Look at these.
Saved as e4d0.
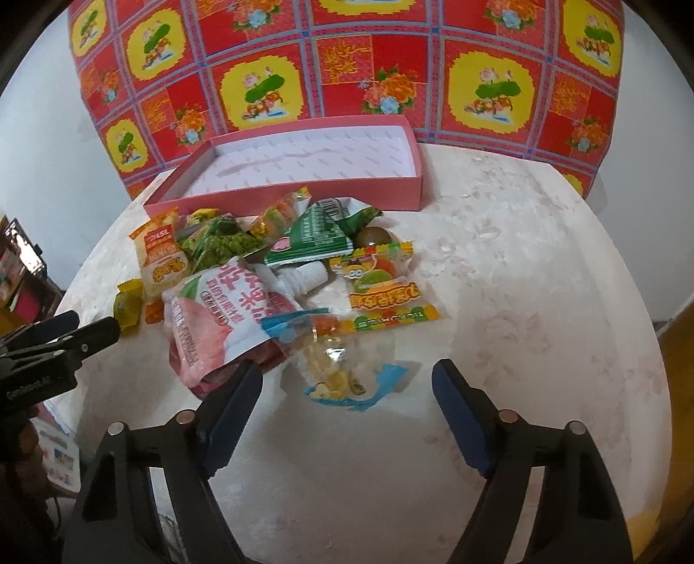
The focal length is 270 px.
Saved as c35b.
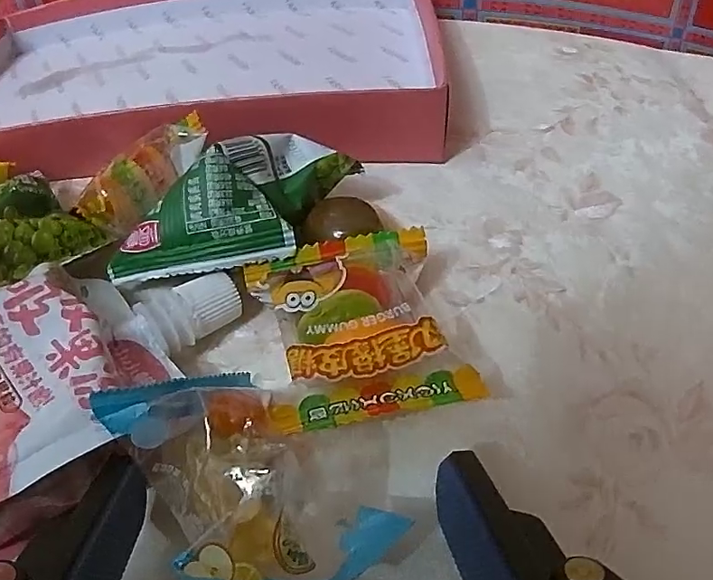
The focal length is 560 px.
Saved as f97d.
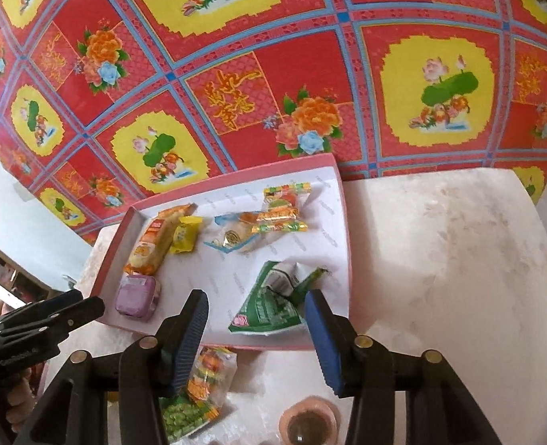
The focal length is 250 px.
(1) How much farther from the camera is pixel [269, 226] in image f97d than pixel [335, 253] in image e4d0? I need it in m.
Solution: 0.053 m.
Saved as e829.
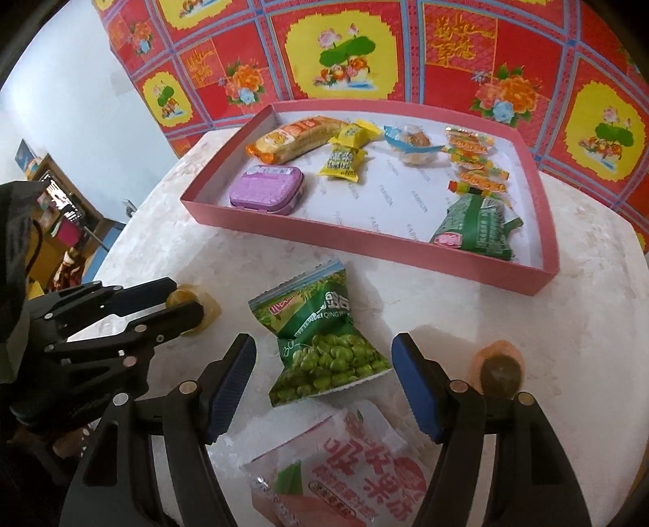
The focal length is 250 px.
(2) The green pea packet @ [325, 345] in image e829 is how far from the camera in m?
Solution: 0.112 m.
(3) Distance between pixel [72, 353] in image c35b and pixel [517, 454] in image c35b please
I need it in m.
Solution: 0.109 m.
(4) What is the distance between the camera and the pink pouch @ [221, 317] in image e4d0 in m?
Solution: 0.122 m.
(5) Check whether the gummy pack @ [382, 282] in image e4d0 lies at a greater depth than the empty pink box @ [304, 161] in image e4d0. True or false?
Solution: False.
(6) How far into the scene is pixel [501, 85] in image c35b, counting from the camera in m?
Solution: 0.250 m.
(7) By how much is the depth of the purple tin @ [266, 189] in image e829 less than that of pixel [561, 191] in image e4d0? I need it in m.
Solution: 0.032 m.
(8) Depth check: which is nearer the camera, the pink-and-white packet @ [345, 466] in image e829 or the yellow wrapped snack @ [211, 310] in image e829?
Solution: The pink-and-white packet.
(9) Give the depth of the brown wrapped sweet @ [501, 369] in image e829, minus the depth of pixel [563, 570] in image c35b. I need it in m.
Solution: 0.028 m.
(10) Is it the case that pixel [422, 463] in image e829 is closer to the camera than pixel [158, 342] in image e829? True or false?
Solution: True.
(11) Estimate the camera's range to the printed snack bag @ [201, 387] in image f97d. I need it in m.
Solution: 0.132 m.
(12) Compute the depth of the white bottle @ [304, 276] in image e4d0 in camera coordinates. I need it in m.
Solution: 0.154 m.
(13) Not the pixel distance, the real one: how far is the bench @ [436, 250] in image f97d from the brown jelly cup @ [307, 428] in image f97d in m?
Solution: 0.158 m.
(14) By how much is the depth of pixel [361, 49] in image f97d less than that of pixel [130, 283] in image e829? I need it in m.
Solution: 0.046 m.
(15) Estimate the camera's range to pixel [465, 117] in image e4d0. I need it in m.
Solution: 0.262 m.
